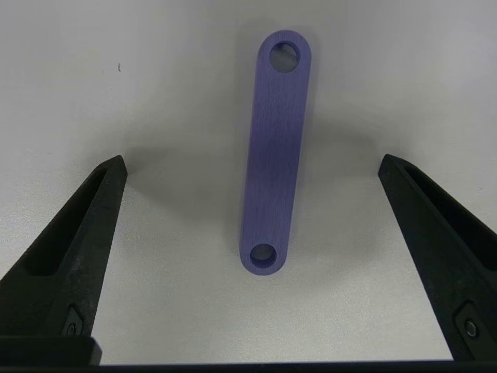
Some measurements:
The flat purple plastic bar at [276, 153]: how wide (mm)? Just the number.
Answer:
18
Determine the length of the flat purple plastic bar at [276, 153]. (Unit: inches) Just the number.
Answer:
3.4
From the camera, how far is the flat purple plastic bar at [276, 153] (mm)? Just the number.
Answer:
118
